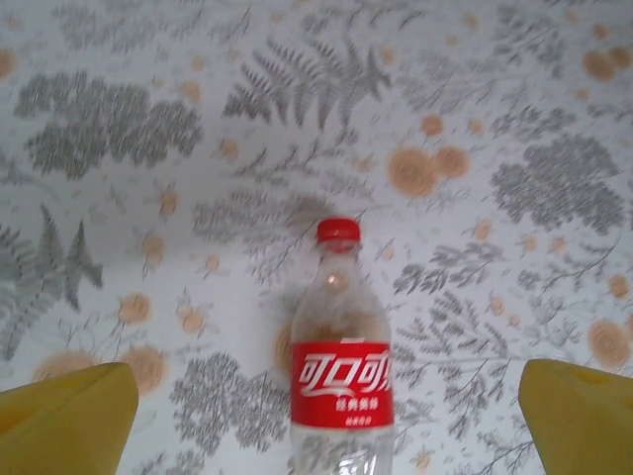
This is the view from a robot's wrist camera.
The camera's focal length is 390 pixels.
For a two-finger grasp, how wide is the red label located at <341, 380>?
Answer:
5.8 centimetres.
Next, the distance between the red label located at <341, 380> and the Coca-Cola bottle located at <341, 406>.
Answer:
1.3 centimetres.
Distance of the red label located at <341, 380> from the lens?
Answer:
20.8 centimetres.
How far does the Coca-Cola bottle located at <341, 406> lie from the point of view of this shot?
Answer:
20.5 centimetres.
